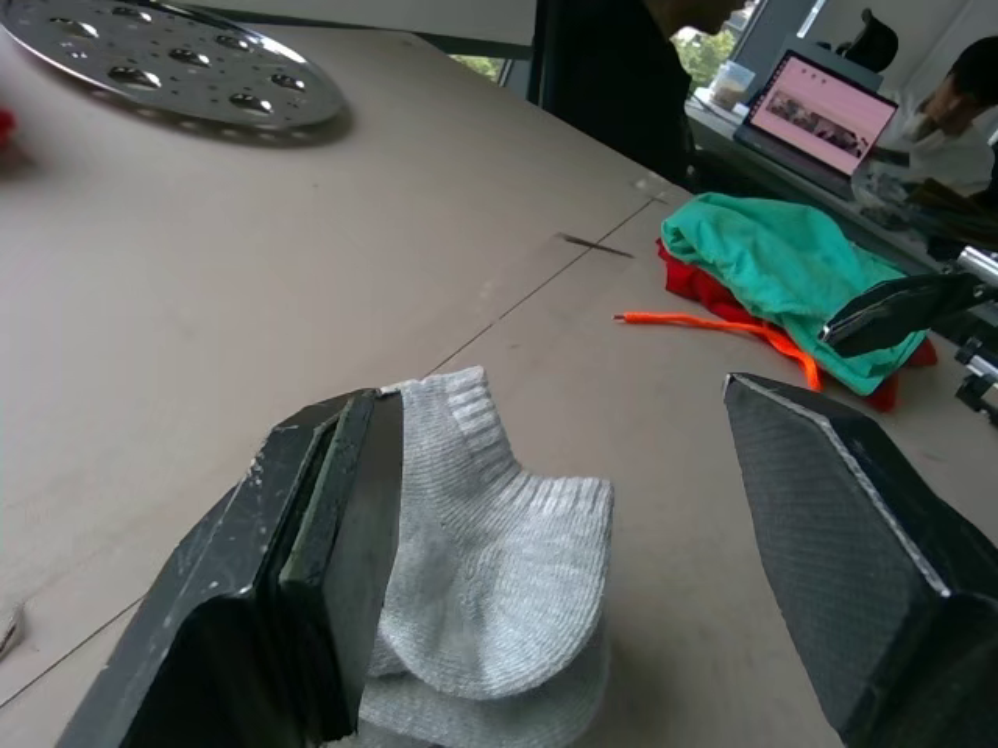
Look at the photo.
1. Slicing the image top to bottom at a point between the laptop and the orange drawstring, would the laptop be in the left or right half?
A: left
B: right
B
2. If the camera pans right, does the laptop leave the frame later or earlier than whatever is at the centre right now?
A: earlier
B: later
B
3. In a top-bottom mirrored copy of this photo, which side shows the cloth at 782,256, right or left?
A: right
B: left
A
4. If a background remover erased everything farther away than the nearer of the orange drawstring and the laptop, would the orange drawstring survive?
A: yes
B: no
A
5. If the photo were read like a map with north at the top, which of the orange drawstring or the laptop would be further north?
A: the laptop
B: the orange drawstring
A
